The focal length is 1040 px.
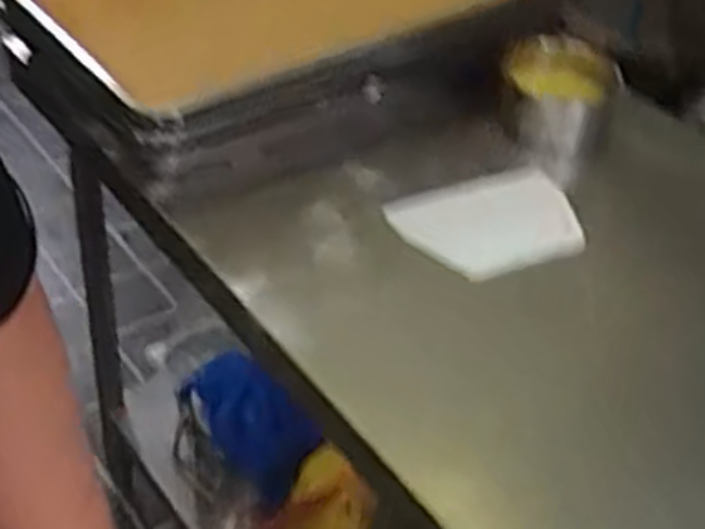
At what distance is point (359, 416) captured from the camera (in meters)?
0.80

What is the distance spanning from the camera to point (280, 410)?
4.100 ft

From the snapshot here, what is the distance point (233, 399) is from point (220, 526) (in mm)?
184

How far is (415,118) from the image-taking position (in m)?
1.13

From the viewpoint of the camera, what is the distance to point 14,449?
0.46 m

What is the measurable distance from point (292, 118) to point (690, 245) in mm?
447

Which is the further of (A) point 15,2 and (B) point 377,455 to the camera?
(A) point 15,2

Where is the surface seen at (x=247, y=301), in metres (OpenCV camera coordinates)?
(-0.089, 0.031, 0.890)

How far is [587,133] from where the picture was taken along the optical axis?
1101 mm

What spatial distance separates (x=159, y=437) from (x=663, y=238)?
742mm

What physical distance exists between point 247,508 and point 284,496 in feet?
0.25

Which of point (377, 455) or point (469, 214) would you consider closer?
point (377, 455)

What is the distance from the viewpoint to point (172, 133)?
38.56 inches

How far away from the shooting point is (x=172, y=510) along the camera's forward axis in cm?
140.4

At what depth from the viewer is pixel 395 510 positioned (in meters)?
0.78

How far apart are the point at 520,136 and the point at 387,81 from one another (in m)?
0.15

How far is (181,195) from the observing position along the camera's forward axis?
1005 mm

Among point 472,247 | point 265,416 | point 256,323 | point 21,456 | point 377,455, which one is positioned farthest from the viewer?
point 265,416

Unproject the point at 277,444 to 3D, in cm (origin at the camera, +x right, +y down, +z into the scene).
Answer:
(-9.1, 21.7, 126.2)

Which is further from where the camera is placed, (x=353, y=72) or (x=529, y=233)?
(x=353, y=72)

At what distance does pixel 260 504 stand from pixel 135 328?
589mm

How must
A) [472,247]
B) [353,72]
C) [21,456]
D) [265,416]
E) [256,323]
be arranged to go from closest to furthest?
[21,456]
[256,323]
[472,247]
[353,72]
[265,416]

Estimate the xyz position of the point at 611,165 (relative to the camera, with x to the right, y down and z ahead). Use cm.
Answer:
(27.9, -10.7, 111.1)
